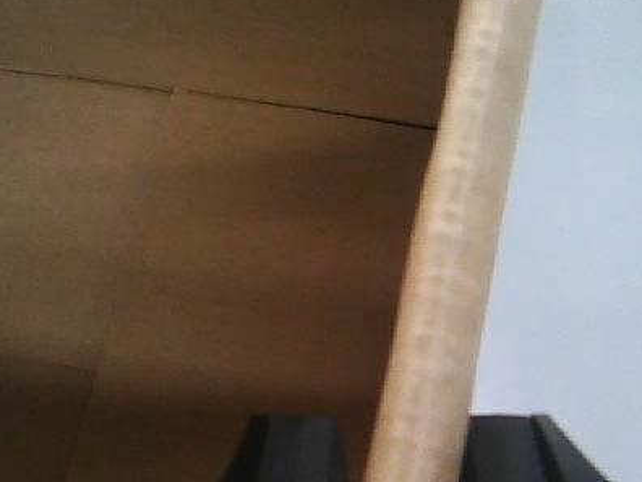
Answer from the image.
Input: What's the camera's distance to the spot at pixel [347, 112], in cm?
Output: 32.6 cm.
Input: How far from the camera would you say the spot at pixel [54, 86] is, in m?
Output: 0.370 m.
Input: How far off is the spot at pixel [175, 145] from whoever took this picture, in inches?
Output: 14.0 in.
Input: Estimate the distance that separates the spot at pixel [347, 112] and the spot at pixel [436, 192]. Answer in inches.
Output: 8.8 in.
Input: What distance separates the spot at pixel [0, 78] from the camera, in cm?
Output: 37.0 cm.
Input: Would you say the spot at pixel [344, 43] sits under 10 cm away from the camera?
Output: No.
